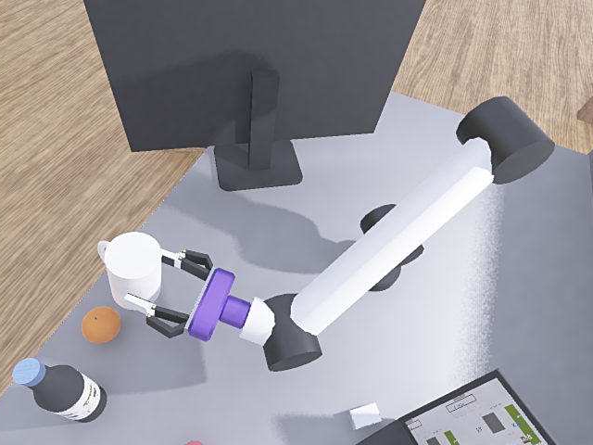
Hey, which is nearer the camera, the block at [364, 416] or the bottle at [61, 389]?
The bottle is the nearer one.
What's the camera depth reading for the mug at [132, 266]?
Roughly 20.4 in.
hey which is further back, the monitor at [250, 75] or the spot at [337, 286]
Looks like the monitor at [250, 75].
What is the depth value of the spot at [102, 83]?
The spot at [102, 83] sits about 81.4 in away.
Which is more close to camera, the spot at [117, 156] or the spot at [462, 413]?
The spot at [462, 413].
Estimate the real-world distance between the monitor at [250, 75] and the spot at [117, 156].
I get 50.9 in.
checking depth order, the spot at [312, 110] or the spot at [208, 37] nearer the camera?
The spot at [208, 37], by the look of it.
